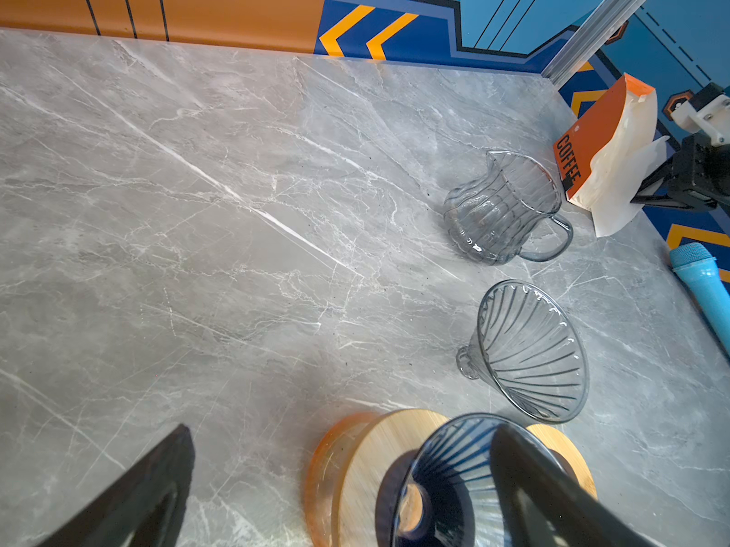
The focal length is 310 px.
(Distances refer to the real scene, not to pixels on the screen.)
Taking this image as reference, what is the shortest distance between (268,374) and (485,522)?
175 millimetres

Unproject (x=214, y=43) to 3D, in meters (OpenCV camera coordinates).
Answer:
(-0.207, -0.294, 0.402)

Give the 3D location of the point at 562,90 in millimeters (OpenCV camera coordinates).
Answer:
(459, -401, 743)

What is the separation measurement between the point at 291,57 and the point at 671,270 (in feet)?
2.299

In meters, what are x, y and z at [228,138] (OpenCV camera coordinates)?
(-0.153, -0.141, 0.330)

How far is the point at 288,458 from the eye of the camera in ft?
0.789

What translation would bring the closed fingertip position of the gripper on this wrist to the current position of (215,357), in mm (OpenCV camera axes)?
(-116, 15, 151)

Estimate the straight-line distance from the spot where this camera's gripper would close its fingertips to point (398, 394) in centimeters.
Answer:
21.1

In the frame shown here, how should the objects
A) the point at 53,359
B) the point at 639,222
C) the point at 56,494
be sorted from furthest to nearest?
the point at 639,222, the point at 53,359, the point at 56,494

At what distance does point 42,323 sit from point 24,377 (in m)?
0.035

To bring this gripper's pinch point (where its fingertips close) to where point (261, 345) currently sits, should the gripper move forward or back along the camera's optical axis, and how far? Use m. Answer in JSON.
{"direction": "forward", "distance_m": 0.169}

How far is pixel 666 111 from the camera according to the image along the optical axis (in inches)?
24.10

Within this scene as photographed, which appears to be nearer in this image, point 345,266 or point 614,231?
point 345,266

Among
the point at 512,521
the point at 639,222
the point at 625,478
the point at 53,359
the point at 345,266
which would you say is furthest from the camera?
the point at 639,222

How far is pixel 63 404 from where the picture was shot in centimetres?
20.0

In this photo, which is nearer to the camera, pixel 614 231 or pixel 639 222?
pixel 614 231

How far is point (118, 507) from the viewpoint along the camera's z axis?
0.062 m

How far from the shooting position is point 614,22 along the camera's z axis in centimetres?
63.1

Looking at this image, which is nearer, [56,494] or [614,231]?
[56,494]

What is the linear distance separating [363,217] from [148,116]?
249 mm

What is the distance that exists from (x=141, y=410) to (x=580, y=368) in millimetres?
355

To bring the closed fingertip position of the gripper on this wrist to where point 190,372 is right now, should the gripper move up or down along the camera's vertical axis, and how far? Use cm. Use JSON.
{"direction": "down", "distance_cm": 2.4}

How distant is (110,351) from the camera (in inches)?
8.68

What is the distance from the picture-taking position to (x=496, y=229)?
353 mm

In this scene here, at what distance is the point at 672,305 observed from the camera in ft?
1.711

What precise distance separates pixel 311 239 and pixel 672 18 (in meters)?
0.768

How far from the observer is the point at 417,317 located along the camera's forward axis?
0.335 metres
